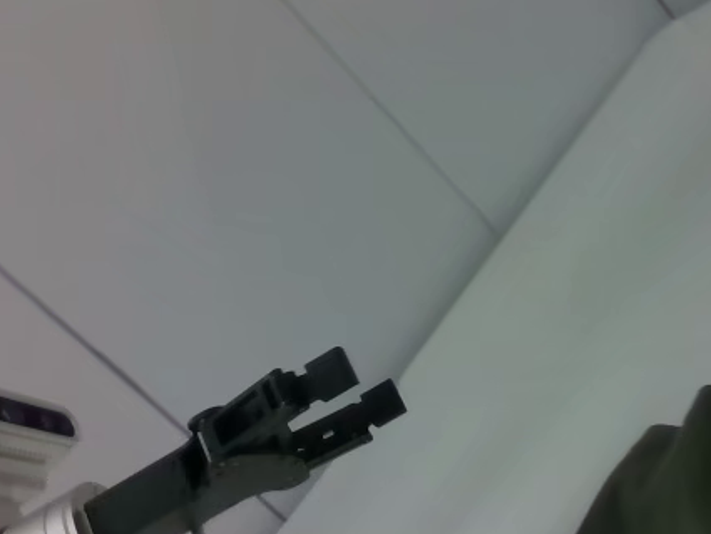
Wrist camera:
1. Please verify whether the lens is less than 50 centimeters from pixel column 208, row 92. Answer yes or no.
no
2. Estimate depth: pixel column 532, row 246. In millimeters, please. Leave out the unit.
985
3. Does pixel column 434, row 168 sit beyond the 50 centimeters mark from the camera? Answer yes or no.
yes
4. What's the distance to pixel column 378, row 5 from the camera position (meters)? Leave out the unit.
1.049
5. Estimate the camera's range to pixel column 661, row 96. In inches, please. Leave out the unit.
40.3
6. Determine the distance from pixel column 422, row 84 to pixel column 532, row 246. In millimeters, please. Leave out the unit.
216
